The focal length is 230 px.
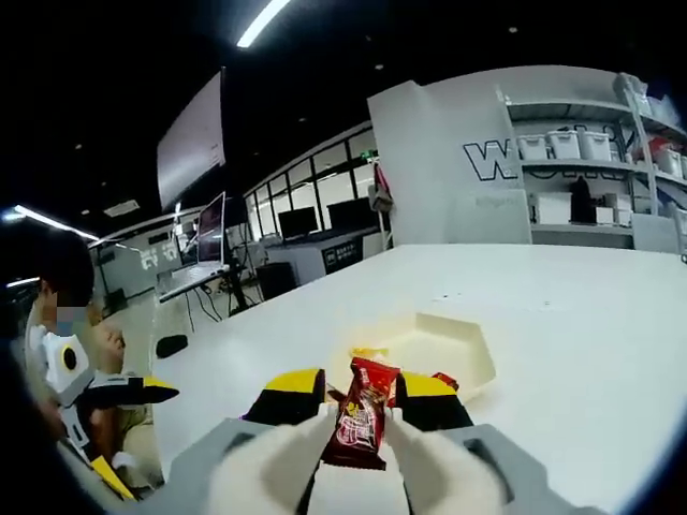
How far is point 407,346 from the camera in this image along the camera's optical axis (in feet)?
1.070

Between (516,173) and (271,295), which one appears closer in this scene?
(516,173)

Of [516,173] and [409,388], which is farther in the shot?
[516,173]

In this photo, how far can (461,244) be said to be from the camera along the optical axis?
1.008 m

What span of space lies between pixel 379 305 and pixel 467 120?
8.523ft

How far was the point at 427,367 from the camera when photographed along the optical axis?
10.64 inches

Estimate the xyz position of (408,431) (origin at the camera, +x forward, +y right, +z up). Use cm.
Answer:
(6.0, 1.7, -5.4)

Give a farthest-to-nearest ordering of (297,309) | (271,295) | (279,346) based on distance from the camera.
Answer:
(271,295) > (297,309) > (279,346)

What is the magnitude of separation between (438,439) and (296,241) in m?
2.827

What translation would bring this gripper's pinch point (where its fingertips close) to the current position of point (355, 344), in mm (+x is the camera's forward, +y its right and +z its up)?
(189, -12, -55)

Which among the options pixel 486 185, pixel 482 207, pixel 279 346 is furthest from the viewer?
pixel 486 185

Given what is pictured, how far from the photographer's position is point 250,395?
26.3 centimetres

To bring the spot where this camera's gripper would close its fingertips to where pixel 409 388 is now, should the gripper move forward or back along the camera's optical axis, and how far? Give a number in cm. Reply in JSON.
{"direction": "back", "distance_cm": 4.3}

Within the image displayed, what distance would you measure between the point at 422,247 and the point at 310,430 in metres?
1.069

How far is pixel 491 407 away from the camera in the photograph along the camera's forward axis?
7.06 inches

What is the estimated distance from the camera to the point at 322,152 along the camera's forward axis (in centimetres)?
395.2

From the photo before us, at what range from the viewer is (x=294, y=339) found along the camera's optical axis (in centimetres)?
41.5

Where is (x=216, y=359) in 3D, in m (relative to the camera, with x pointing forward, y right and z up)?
(0.358, -0.275, -0.178)

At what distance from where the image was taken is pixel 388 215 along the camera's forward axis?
110.07 inches

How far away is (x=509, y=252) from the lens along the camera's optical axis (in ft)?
2.330

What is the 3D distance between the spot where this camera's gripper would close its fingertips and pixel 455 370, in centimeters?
18.4

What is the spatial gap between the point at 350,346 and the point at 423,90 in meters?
3.023

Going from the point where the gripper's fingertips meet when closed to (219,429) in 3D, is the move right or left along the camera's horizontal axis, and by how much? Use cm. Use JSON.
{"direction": "left", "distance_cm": 5.3}

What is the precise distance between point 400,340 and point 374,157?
11.764 feet

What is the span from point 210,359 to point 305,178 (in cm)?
461.0

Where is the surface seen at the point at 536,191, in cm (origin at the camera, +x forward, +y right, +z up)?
(171.3, 188.1, 81.7)

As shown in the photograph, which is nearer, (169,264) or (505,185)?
(505,185)
